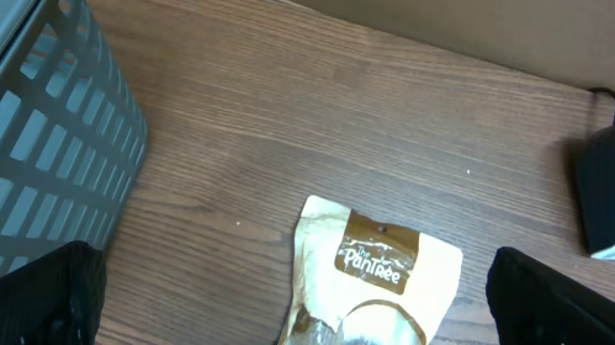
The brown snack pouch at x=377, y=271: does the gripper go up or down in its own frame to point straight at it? down
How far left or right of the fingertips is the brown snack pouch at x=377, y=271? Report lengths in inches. 3.0 in to the right
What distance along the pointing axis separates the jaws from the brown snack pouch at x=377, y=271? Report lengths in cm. 19.2 cm
